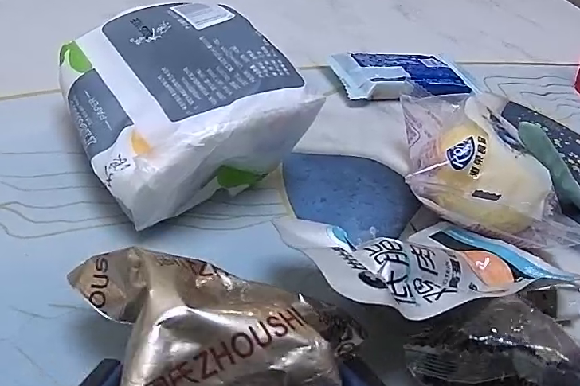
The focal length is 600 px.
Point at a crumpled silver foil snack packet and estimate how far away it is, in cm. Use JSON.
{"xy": [230, 384], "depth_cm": 13.2}
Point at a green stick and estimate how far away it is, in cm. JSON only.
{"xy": [553, 169], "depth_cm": 24.8}
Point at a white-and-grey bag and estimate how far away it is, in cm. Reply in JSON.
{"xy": [182, 114], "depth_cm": 23.1}
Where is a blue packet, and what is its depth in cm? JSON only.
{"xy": [397, 74], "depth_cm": 34.3}
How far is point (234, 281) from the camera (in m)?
0.150
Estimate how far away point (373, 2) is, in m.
0.481
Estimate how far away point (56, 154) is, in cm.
26.9
